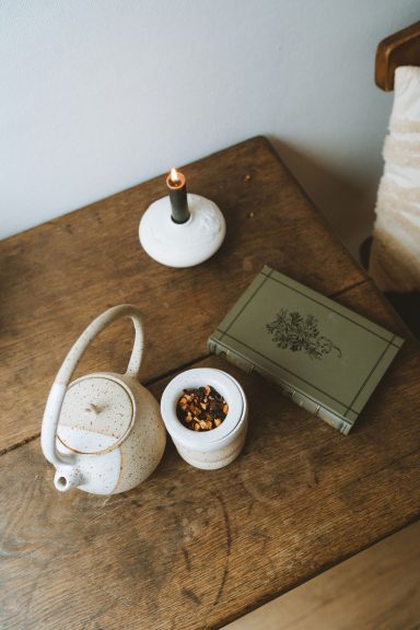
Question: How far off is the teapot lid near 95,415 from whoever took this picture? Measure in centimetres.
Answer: 74.5

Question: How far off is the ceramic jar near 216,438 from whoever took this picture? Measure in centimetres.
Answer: 75.8

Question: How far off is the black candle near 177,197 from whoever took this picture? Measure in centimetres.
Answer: 88.0

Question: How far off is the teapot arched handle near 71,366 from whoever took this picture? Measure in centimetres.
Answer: 68.8

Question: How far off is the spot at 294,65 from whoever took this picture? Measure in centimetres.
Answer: 100.5

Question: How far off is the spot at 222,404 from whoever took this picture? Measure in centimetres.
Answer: 78.7

